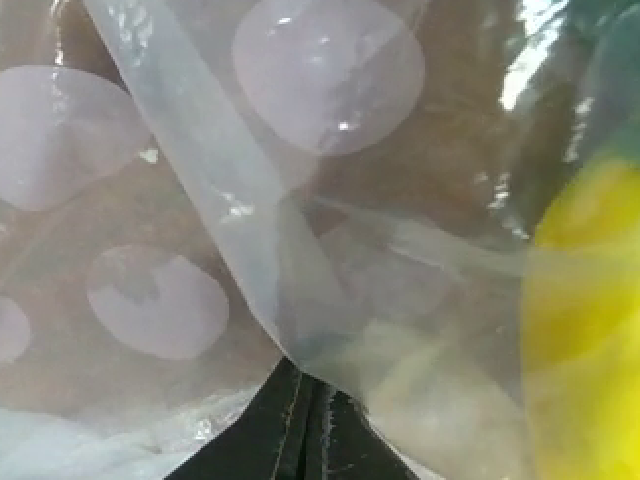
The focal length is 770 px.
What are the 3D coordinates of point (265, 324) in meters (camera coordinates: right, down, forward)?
(-0.009, 0.015, 0.136)

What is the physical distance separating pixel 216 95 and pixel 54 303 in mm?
56

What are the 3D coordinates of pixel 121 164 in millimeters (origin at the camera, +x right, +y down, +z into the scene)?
(-31, -12, 121)

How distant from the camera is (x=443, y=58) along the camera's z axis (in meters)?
0.103

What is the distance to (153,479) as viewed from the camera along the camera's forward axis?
0.165 meters

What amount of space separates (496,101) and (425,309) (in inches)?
1.52

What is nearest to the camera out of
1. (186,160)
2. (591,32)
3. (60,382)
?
(591,32)

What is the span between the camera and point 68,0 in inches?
4.16

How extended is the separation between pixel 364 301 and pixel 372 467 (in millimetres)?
41

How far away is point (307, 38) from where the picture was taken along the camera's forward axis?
0.341 feet

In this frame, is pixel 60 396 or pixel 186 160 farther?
pixel 60 396

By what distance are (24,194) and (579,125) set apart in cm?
8.8

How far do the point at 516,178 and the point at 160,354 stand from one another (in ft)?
0.242

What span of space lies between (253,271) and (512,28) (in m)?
0.056

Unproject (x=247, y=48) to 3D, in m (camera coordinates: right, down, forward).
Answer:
(-0.010, -0.026, 0.106)

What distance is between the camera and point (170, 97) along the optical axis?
0.111 meters

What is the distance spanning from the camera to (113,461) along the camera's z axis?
0.166m

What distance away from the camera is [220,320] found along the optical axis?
137mm

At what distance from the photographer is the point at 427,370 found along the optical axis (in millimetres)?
135

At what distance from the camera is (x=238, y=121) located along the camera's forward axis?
0.112 meters

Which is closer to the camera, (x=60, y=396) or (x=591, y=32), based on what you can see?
(x=591, y=32)

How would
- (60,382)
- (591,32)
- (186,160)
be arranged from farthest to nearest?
(60,382) → (186,160) → (591,32)
